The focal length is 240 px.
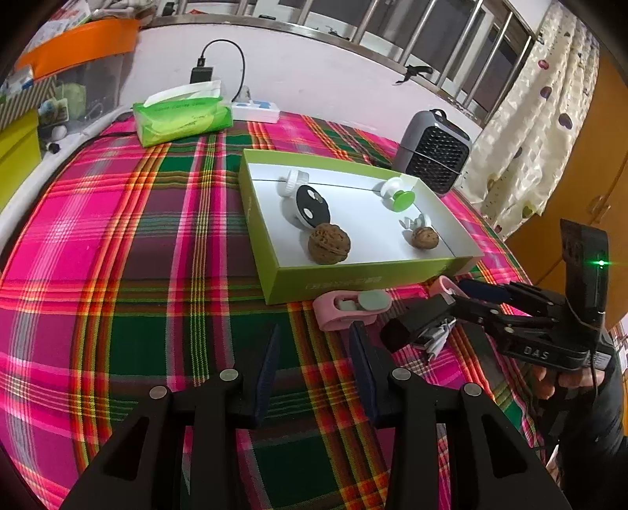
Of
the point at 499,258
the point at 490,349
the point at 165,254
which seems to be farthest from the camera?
the point at 499,258

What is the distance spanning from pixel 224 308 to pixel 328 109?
564 millimetres

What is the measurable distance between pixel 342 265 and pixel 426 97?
66.8 cm

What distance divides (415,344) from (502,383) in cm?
12.4

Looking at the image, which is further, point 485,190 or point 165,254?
point 485,190

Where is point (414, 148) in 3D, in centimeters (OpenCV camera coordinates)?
(14.8, -17.3, 30.3)

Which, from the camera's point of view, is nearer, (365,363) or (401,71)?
(365,363)

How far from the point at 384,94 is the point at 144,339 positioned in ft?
2.228

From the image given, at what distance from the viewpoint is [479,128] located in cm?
58.8

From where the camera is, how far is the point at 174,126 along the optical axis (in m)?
0.233

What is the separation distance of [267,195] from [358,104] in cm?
47.6

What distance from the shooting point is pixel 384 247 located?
0.224 meters

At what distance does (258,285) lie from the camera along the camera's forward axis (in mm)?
155

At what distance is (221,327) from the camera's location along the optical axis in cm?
12.9

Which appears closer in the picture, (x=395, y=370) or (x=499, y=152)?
(x=395, y=370)

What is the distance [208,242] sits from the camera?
0.164 metres

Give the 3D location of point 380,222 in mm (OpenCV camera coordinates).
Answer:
(72, -48, 251)

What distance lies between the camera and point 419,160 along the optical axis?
0.313 metres

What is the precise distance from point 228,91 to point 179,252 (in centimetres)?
47.8

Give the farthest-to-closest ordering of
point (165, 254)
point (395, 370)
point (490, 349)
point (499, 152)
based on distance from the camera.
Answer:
point (499, 152) > point (490, 349) > point (165, 254) > point (395, 370)

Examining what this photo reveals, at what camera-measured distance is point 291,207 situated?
0.219m

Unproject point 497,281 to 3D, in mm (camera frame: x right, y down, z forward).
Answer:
(267, 21, 276)

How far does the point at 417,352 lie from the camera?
159 mm
